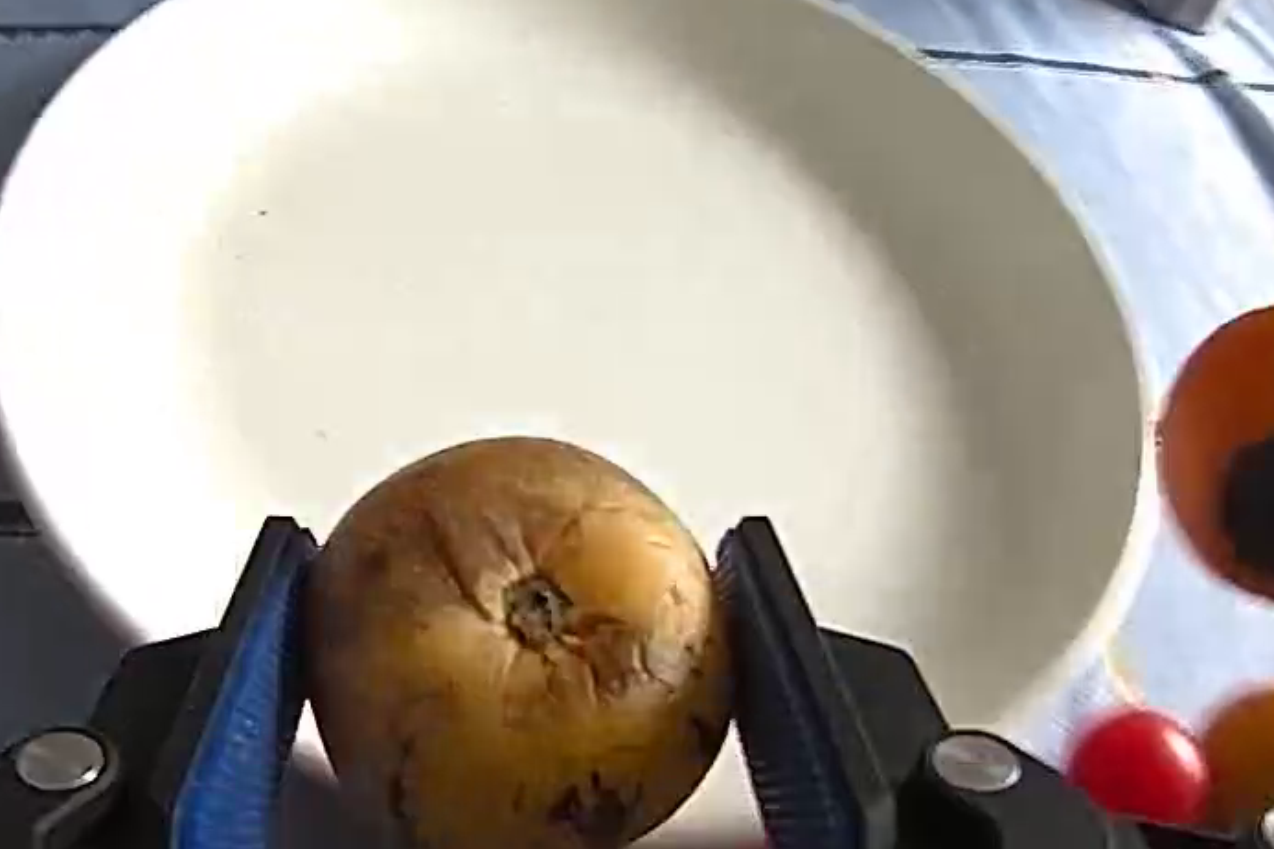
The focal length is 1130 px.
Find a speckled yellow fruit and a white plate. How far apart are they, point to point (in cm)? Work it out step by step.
Speckled yellow fruit: at (513, 638), depth ≈ 9.8 cm
White plate: at (370, 199), depth ≈ 27.6 cm
Gap across the image ≈ 6.2 cm
Depth gap = 27.6 − 9.8 = 17.8 cm
Distance = √(gap across the image² + depth gap²) = √(6.2² + 17.8²) = 18.8 cm
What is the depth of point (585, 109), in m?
0.31
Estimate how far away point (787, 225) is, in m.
0.29
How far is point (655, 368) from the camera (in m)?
0.25
